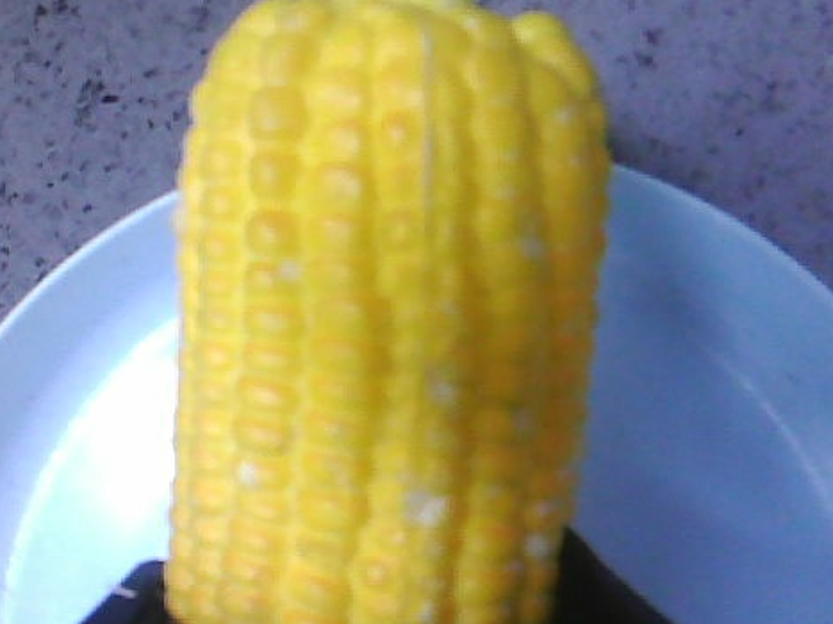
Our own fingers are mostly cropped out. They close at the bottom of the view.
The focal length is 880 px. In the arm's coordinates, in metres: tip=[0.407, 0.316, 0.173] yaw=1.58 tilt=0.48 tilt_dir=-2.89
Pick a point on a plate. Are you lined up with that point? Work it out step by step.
Plate: pixel (751, 492)
Where the gripper would land: (370, 619)
Offset right in the image ≈ 0.061 m
Offset up in the image ≈ 0.014 m
Image right, in the arm's axes = (cos(yaw), sin(yaw)) = (cos(1.58), sin(1.58)) = (-0.009, 1.000)
Image up, in the arm's axes = (-sin(yaw), cos(yaw)) = (-1.000, -0.009)
Move = offset right × image right + offset up × image up = 0.061 × (-0.009, 1.000) + 0.014 × (-1.000, -0.009) = (-0.015, 0.061) m
New position = tip + move = (0.407, 0.316) + (-0.015, 0.061) = (0.392, 0.377) m
Length of the move = √((-0.015)² + 0.061²) = 0.063 m
Lined up (within 0.02 m)? 0.063 ≥ 0.02, so no
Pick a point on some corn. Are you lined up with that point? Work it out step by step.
Corn: pixel (395, 175)
Where the gripper would land: (370, 619)
Offset right in the image ≈ 0.007 m
Offset up in the image ≈ 0.049 m
Image right, in the arm's axes = (cos(yaw), sin(yaw)) = (cos(1.58), sin(1.58)) = (-0.009, 1.000)
Image up, in the arm's axes = (-sin(yaw), cos(yaw)) = (-1.000, -0.009)
Move = offset right × image right + offset up × image up = 0.007 × (-0.009, 1.000) + 0.049 × (-1.000, -0.009) = (-0.049, 0.007) m
New position = tip + move = (0.407, 0.316) + (-0.049, 0.007) = (0.358, 0.323) m
Length of the move = √((-0.049)² + 0.007²) = 0.049 m
Lined up (within 0.02 m)? 0.049 ≥ 0.02, so no
